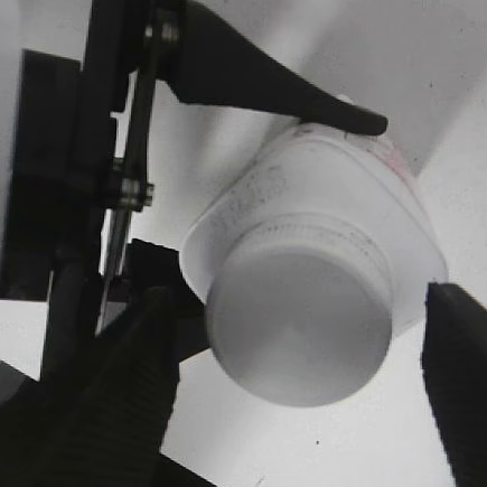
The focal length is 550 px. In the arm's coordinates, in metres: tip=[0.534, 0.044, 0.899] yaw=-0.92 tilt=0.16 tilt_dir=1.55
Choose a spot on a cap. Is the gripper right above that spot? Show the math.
Cap: at (299, 321)
Going straight down, the gripper lands at: (301, 326)
Gap right in the picture ~ 0.000 m
Gap up in the picture ~ 0.004 m
Picture right, in the arm's axes = (cos(yaw), sin(yaw)) = (cos(-0.92), sin(-0.92)) = (0.606, -0.796)
Picture up, in the arm's axes = (-sin(yaw), cos(yaw)) = (0.796, 0.606)
Move = gap right * picture right + gap up * picture up = 0.000 * (0.606, -0.796) + 0.004 * (0.796, 0.606) = (0.003, 0.002) m
New position = tip + move = (0.534, 0.044) + (0.003, 0.002) = (0.537, 0.046) m
Distance to move = sqrt(0.003**2 + 0.002**2) = 0.004 m
Lined up (within 0.02 m)? 0.004 < 0.02, so yes
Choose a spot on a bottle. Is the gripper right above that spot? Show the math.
Bottle: at (317, 188)
Going straight down, the gripper lands at: (301, 326)
Gap right in the picture ~ 0.002 m
Gap up in the picture ~ 0.025 m
Picture right, in the arm's axes = (cos(yaw), sin(yaw)) = (cos(-0.92), sin(-0.92)) = (0.606, -0.796)
Picture up, in the arm's axes = (-sin(yaw), cos(yaw)) = (0.796, 0.606)
Move = gap right * picture right + gap up * picture up = 0.002 * (0.606, -0.796) + 0.025 * (0.796, 0.606) = (0.021, 0.014) m
New position = tip + move = (0.534, 0.044) + (0.021, 0.014) = (0.555, 0.058) m
Distance to move = sqrt(0.021**2 + 0.014**2) = 0.025 m
Lined up (within 0.02 m)? 0.025 >= 0.02, so no
